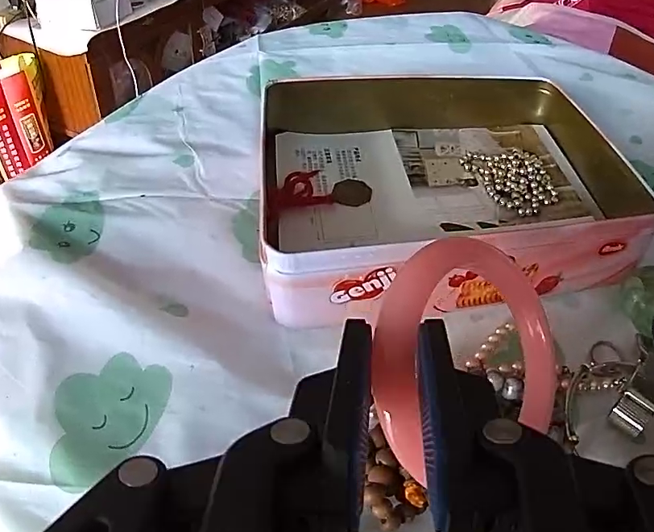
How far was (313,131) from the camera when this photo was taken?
12.59 inches

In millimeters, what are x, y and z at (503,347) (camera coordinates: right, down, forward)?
(76, 37, 206)

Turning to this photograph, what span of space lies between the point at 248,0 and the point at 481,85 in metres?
1.512

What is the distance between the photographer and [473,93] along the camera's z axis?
1.004ft

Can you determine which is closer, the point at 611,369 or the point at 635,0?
the point at 611,369

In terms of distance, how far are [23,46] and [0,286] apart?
1.230 meters

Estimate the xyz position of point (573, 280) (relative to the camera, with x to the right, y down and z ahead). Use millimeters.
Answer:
(121, 9, 223)

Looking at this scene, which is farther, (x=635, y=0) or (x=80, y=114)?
(x=80, y=114)

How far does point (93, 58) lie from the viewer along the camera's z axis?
100.1cm

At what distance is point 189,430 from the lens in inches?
6.95

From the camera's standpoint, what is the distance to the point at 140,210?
26.1cm

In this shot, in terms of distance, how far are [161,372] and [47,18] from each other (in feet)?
3.864

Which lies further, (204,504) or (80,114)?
(80,114)

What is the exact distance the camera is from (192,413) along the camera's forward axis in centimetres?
18.2

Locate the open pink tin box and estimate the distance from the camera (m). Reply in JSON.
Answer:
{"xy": [296, 280], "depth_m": 0.199}

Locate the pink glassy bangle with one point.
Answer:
[465,288]

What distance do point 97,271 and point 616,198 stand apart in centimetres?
28.1

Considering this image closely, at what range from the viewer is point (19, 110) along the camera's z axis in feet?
3.499

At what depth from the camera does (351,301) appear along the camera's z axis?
0.211 metres
